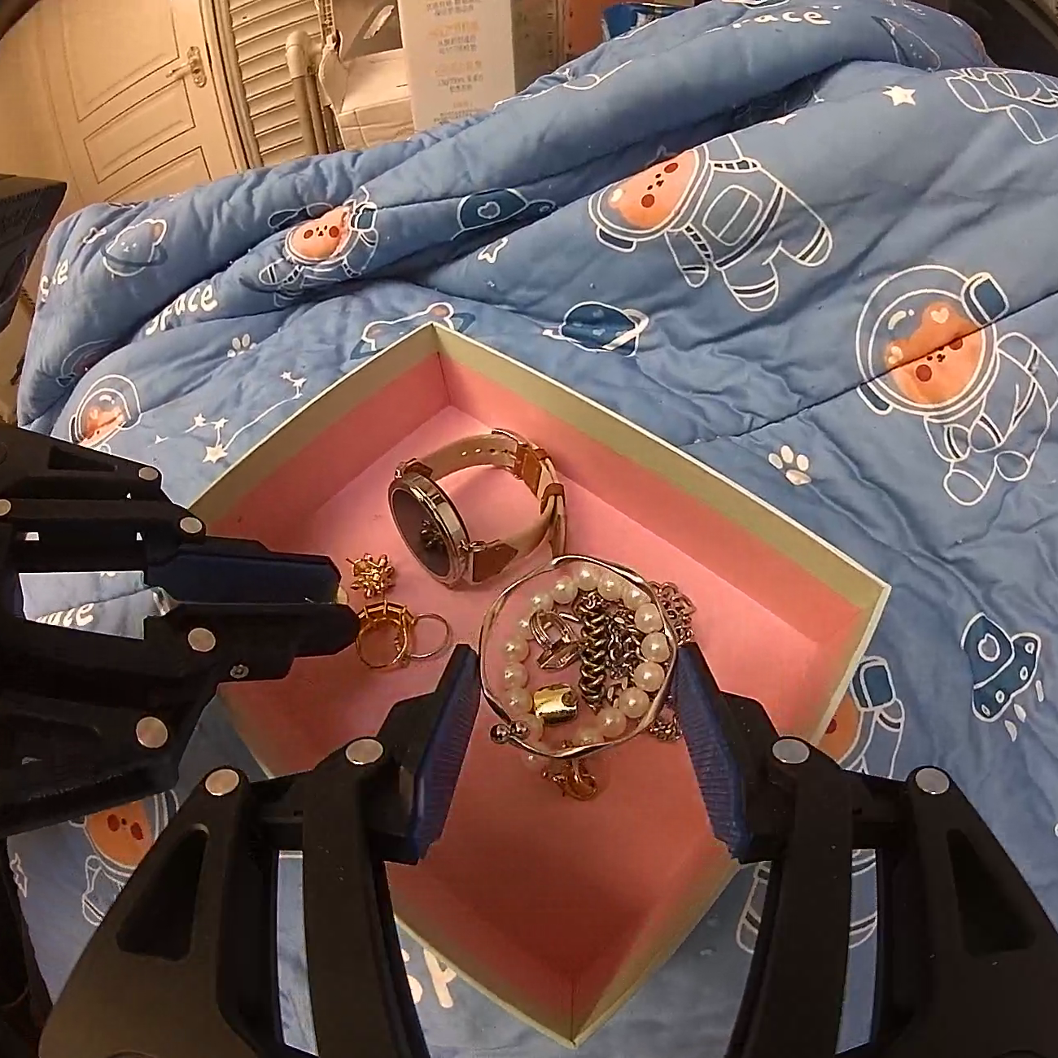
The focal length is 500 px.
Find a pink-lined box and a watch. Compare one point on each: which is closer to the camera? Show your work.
Pink-lined box: at (555, 902), depth ≈ 12.0 cm
Watch: at (423, 512), depth ≈ 15.5 cm
Depths: 12.0 < 15.5
Closer to the camera: pink-lined box
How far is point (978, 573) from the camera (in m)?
0.169
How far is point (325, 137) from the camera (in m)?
0.809
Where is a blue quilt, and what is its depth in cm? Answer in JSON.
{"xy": [921, 291], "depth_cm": 15.2}
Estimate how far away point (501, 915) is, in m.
0.117
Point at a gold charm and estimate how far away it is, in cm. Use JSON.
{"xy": [373, 574], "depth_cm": 17.5}
